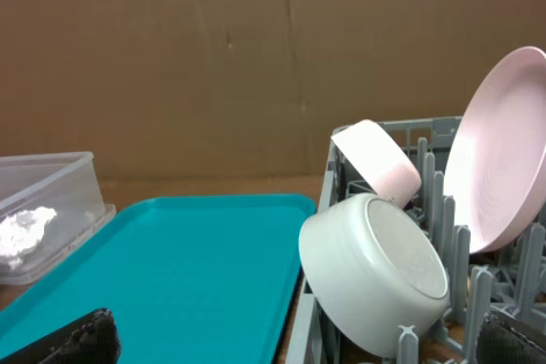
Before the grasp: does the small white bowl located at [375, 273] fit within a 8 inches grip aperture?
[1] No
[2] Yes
[2] Yes
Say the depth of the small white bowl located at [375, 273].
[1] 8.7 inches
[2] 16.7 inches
[1] 8.7 inches
